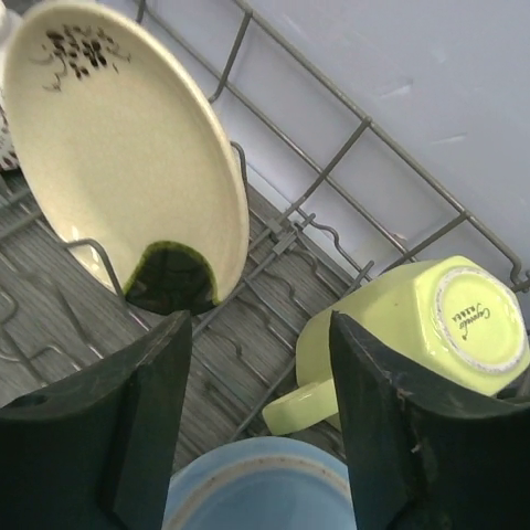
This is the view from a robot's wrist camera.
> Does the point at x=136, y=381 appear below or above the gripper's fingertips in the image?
In the image, the point at x=136, y=381 is below the gripper's fingertips.
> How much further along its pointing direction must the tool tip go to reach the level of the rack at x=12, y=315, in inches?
Something like 1.8 inches.
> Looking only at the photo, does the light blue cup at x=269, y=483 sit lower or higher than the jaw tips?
In the photo, the light blue cup at x=269, y=483 appears lower than the jaw tips.
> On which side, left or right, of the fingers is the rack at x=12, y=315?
Should be left.
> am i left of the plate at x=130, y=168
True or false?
False
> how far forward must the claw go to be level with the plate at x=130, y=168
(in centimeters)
The plate at x=130, y=168: 9.1 centimeters.
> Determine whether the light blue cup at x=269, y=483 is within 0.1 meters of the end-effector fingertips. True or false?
True
